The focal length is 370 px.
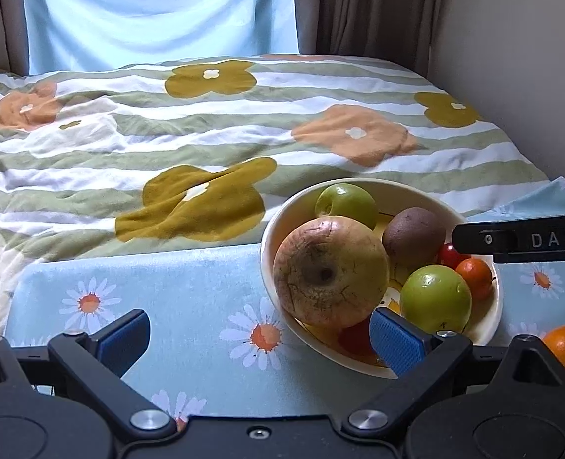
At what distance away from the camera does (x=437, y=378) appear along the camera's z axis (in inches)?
2.98

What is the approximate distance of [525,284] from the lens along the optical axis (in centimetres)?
30.5

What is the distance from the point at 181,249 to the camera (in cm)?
53.6

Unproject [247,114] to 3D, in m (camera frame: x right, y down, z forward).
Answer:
(-0.084, -0.278, 0.862)

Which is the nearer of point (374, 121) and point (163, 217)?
point (163, 217)

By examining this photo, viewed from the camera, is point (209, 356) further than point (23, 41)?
No

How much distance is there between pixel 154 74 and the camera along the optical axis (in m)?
1.00

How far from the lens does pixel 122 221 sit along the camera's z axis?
23.17 inches

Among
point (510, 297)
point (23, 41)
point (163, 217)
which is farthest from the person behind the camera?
point (23, 41)

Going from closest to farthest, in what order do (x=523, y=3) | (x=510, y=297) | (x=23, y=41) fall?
1. (x=510, y=297)
2. (x=523, y=3)
3. (x=23, y=41)

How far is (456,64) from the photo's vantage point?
3.897ft

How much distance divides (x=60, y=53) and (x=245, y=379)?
1536mm

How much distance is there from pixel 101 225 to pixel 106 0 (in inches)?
42.99

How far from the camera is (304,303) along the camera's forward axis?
21.6 cm

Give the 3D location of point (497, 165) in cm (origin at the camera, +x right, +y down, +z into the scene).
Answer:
(49.2, -14.5, 73.3)

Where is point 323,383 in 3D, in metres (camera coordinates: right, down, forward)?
(0.029, 0.105, 0.236)

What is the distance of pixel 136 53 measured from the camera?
128.1 centimetres

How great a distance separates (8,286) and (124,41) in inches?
45.59

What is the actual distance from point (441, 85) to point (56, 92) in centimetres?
138.5

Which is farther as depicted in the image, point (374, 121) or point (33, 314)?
point (374, 121)

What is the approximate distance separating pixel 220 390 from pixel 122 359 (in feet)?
0.43

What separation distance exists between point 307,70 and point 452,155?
1.733 ft

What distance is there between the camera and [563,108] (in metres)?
0.77
